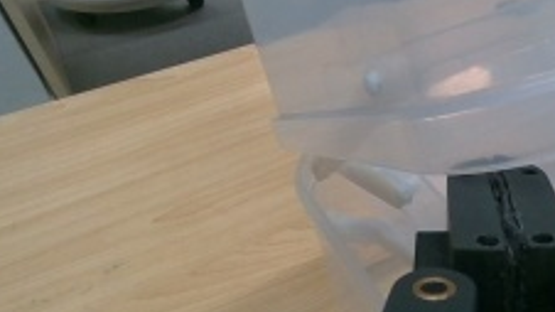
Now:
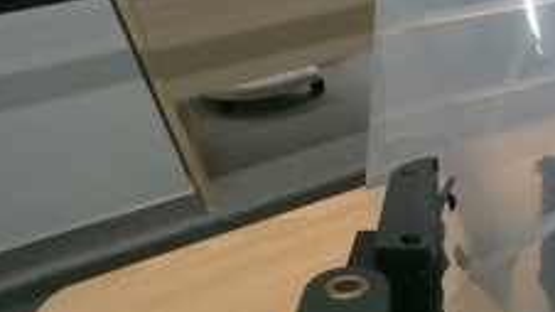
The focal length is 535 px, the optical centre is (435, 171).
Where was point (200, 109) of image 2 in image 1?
[56, 22]
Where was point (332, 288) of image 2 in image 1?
on the gripper
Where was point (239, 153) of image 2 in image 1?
[108, 69]
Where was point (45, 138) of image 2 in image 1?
out of view
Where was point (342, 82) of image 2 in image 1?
out of view
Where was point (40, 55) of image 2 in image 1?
out of view
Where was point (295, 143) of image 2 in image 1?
[173, 59]
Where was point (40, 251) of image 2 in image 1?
out of view
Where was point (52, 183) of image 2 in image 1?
out of view
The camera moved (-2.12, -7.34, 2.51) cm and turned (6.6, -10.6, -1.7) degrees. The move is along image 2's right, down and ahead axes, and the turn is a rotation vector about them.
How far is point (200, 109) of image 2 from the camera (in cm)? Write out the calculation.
In image 1: (56, 22)
Lens distortion: small
With the camera's turn undone = (56, 22) rotated by (-6.6, 10.6, 1.7) degrees = (199, 90)
Shift in y = 90 - 109 = -19 px
Pixels from centre = 90 - 171 = -81 px
Depth = (focal length × move down - pixels from centre × move ahead) / shift = (535 × (-7.34) - (-81) × 2.51) / (-19) = (-3926.9 - (-203.31)) / (-19) = -3723.59 / (-19) = 196.0 cm
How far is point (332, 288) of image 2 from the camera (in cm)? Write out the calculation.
In image 1: it moves with the camera, so can't triangulate
Depth by eye ≈ 7.2 cm
